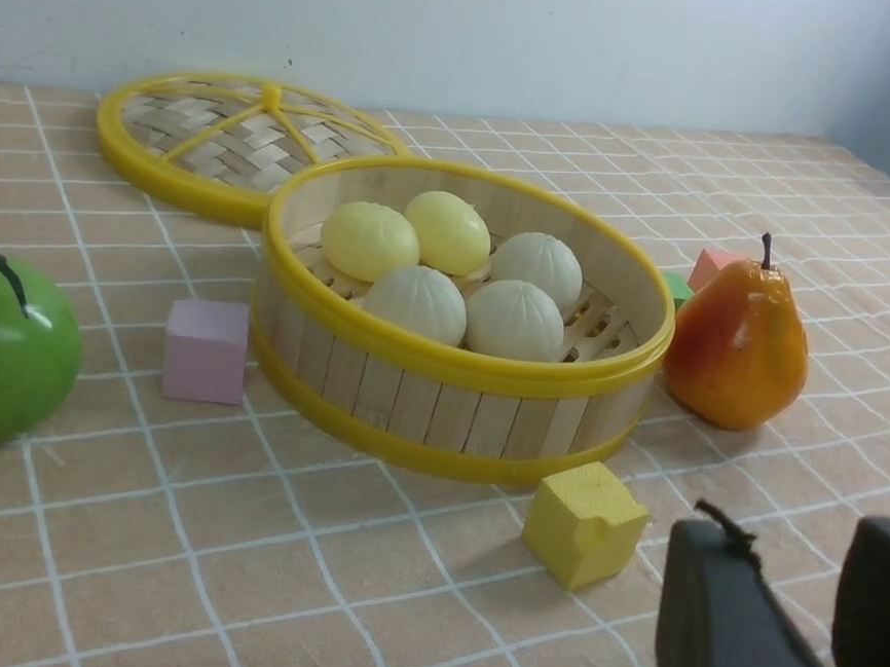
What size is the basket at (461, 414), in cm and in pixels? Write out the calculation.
Real size ≈ 19.4 cm
Endpoints: (260, 272), (654, 371)
Size in pixels = sqrt((654 - 260)^2 + (371 - 272)^2) = 406 px
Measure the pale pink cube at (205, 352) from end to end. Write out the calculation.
Real size ≈ 4.8 cm
Endpoints: (201, 401), (210, 300)
Size in pixels = sqrt((210 - 201)^2 + (401 - 300)^2) = 101 px
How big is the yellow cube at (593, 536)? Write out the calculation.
Real size ≈ 5.3 cm
Endpoints: (542, 481), (623, 568)
Size in pixels = sqrt((623 - 542)^2 + (568 - 481)^2) = 119 px
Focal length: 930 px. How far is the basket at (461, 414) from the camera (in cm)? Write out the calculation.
Distance from the camera = focal length * real size / size in pixels = 930 * 19.4 / 406 = 44.4 cm
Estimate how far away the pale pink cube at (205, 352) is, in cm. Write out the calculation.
Distance from the camera = focal length * real size / size in pixels = 930 * 4.8 / 101 = 44.2 cm
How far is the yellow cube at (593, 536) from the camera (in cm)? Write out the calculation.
Distance from the camera = focal length * real size / size in pixels = 930 * 5.3 / 119 = 41.4 cm
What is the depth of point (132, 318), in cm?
47.2
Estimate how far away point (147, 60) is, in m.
0.705
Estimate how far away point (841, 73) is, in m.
1.058
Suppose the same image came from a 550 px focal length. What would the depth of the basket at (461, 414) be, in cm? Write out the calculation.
Distance from the camera = focal length * real size / size in pixels = 550 * 19.4 / 406 = 26.3 cm
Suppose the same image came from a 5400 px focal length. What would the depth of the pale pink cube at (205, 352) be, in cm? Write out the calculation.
Distance from the camera = focal length * real size / size in pixels = 5400 * 4.8 / 101 = 256.6 cm
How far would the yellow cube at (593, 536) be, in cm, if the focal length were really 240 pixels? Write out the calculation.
Distance from the camera = focal length * real size / size in pixels = 240 * 5.3 / 119 = 10.7 cm
